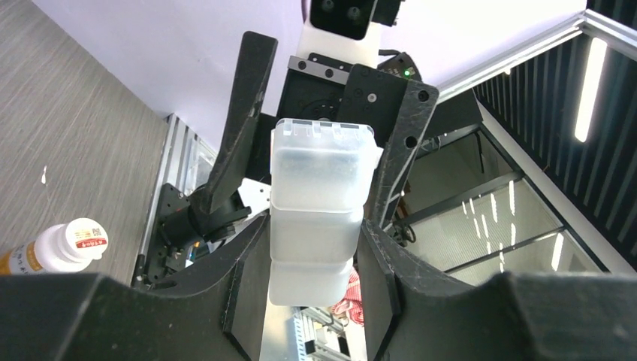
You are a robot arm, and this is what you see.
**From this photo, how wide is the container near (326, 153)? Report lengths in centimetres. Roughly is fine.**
About 4 cm.

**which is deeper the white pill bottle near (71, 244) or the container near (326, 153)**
The more distant is the white pill bottle.

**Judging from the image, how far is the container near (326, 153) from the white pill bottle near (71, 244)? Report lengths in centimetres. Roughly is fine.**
The distance is about 29 cm.

